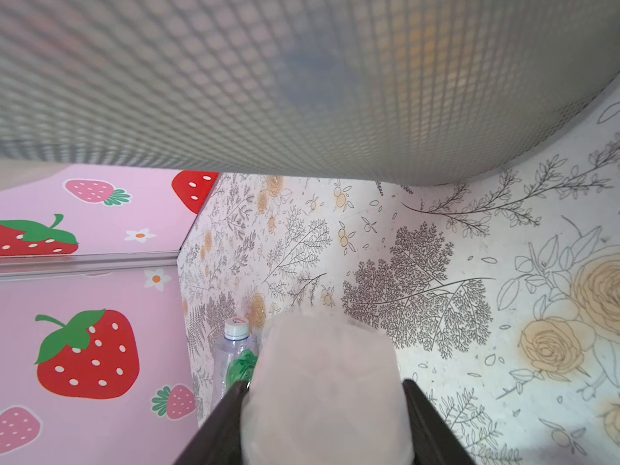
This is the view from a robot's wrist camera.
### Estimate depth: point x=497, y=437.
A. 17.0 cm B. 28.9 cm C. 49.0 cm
A. 17.0 cm

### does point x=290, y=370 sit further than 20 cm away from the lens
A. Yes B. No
B. No

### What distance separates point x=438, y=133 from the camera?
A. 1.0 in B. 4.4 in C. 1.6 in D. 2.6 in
B. 4.4 in

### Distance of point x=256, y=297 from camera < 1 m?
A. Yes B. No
A. Yes

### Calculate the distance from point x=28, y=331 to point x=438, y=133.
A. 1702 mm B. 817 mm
B. 817 mm

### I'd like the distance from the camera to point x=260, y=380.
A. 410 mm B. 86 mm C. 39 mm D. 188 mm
B. 86 mm

